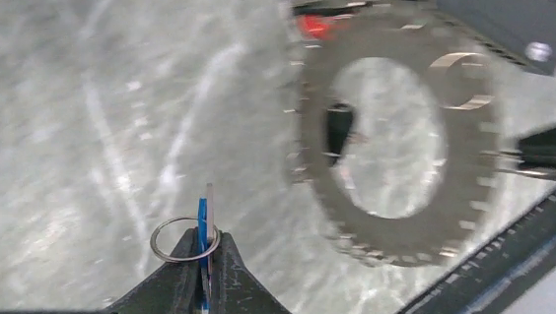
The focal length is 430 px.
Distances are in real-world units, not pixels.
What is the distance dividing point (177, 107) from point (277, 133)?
0.072 meters

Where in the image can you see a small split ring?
(182, 242)

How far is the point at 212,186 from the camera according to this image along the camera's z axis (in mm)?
275

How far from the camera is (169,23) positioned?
23.1 cm

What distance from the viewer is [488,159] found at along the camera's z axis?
17.9 cm

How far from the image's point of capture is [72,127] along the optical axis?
0.726 ft

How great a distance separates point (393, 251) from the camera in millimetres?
230

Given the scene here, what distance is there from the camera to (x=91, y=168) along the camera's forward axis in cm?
23.3

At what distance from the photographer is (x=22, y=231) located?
0.736 feet

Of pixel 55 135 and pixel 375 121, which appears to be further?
pixel 375 121

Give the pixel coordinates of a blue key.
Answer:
(203, 227)

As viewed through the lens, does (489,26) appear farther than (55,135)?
Yes

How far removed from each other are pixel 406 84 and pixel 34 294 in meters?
0.292

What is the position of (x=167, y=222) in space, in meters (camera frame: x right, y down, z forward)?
(-0.072, 0.043, 0.268)

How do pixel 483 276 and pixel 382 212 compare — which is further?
pixel 483 276

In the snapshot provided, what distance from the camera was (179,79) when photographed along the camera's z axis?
0.798ft

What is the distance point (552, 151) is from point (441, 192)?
0.046 m

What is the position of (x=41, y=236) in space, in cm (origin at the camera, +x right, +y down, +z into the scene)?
(-13.7, 4.6, 23.1)

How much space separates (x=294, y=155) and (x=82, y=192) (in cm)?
14.2
